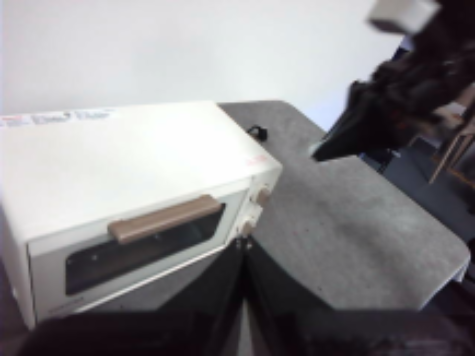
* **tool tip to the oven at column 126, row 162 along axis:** 287 mm
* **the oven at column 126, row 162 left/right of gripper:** left
